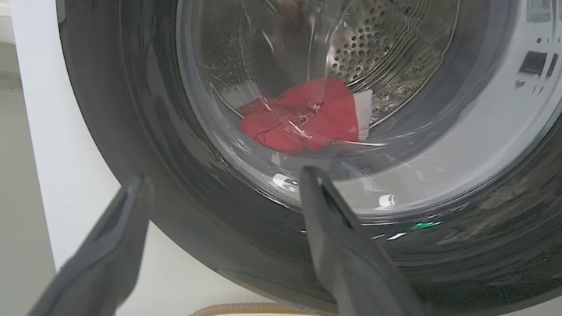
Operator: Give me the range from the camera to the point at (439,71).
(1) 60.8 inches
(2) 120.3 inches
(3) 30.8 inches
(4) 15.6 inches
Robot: (4) 15.6 inches
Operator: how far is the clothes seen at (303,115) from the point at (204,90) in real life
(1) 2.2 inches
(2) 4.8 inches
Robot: (2) 4.8 inches
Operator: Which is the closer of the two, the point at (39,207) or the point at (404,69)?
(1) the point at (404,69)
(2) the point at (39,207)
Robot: (1) the point at (404,69)
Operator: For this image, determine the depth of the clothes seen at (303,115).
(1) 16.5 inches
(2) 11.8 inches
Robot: (1) 16.5 inches
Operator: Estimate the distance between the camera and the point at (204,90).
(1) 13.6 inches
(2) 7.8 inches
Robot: (1) 13.6 inches
